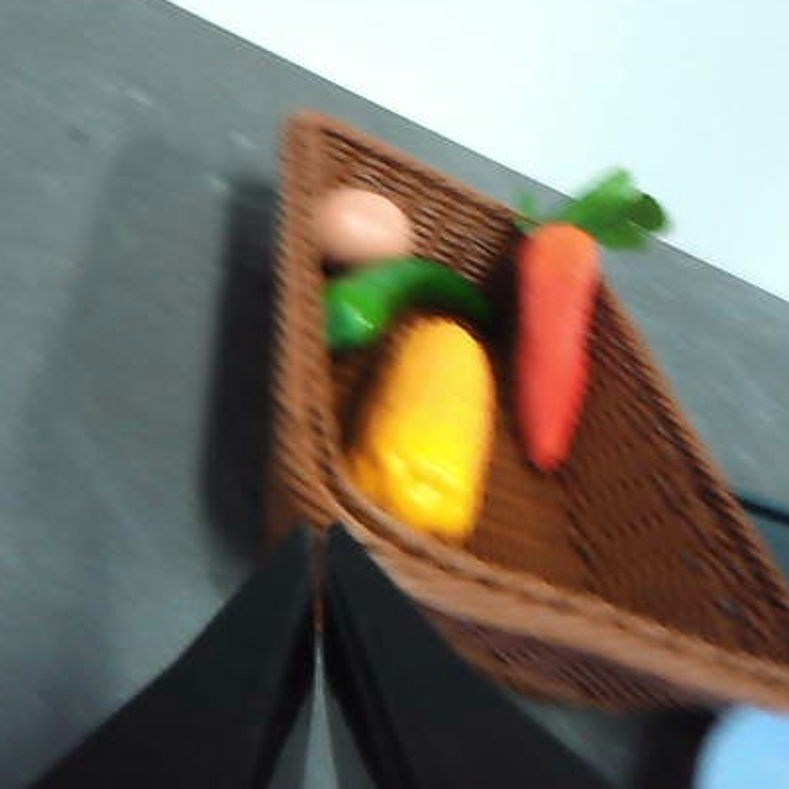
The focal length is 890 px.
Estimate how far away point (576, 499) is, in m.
0.389
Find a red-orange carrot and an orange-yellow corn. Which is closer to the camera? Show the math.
Red-orange carrot: pixel (554, 342), depth ~ 42.5 cm
Orange-yellow corn: pixel (428, 422), depth ~ 29.4 cm
Comparison: 29.4 < 42.5
Closer: orange-yellow corn
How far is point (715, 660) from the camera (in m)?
0.255
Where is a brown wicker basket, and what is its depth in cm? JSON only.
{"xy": [656, 550], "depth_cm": 34.7}
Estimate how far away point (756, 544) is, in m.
0.328
